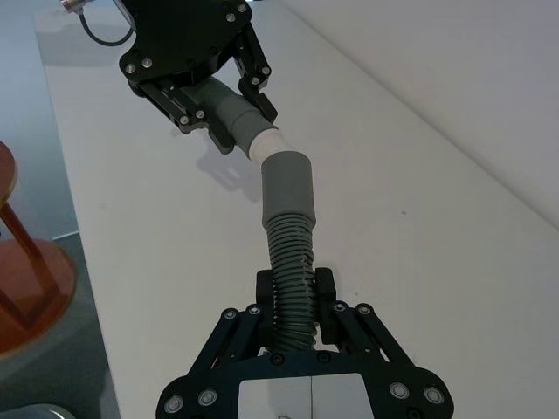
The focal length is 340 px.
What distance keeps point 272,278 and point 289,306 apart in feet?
0.050

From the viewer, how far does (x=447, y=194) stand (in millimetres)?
390

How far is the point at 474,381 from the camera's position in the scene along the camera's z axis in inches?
11.01

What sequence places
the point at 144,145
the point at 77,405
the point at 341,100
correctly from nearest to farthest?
the point at 144,145
the point at 341,100
the point at 77,405

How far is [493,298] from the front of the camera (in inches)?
12.66

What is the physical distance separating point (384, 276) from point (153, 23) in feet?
0.901

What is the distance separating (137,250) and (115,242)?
0.080ft

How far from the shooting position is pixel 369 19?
50.3 cm

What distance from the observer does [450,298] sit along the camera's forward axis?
31.9 centimetres

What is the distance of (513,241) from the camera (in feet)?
1.184

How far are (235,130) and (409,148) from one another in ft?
0.992

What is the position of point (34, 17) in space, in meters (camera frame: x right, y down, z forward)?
(-0.382, -0.299, 0.527)

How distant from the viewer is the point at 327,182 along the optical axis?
1.266ft

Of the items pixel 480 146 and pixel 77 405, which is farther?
pixel 77 405

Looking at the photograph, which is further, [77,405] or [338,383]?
[77,405]

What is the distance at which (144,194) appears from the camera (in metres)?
0.360

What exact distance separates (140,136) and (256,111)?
0.259 meters

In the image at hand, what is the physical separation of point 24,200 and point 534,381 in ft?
4.706

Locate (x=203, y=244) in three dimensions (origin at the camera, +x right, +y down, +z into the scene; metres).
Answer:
(-0.075, 0.034, 0.331)

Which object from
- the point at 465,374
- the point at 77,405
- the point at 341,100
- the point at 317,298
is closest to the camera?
the point at 317,298

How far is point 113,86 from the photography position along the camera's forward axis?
1.479 feet

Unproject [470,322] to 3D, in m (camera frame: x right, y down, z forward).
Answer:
(0.171, 0.102, 0.307)

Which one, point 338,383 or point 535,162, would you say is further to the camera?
point 535,162
